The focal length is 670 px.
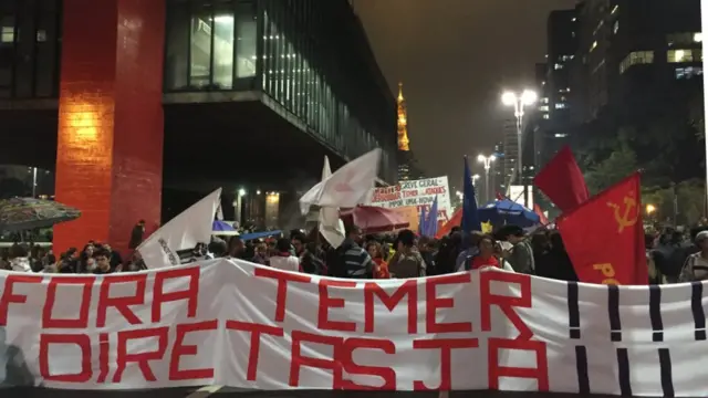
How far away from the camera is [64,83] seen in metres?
17.6

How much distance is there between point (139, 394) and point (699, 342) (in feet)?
16.8

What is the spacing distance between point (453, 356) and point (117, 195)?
1344cm

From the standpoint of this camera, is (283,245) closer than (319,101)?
Yes

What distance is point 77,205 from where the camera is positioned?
17188 millimetres

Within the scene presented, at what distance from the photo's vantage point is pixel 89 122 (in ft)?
57.0

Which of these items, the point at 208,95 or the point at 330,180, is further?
the point at 208,95

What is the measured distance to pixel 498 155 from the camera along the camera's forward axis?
42.5 m

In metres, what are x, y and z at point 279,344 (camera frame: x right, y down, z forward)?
(-0.70, 1.36, 6.28)

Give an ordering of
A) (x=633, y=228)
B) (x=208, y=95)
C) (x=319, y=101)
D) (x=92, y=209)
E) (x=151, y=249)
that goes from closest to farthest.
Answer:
(x=633, y=228), (x=151, y=249), (x=92, y=209), (x=208, y=95), (x=319, y=101)

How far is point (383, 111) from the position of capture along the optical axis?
61656mm

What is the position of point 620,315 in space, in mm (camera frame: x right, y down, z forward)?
(2372, 1040, 5969)

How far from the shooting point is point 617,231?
20.3ft

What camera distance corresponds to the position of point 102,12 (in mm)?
17469

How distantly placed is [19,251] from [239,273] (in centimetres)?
455

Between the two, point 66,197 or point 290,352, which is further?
point 66,197

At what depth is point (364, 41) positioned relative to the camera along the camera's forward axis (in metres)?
45.2

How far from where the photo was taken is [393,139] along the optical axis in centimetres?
7269

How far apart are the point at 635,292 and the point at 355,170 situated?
4.44 m

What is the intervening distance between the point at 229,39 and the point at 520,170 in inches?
518

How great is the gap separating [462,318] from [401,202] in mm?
13362

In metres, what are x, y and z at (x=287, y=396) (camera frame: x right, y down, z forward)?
(-0.61, 1.80, 6.11)

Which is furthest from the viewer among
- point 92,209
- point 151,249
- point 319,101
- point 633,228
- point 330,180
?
point 319,101
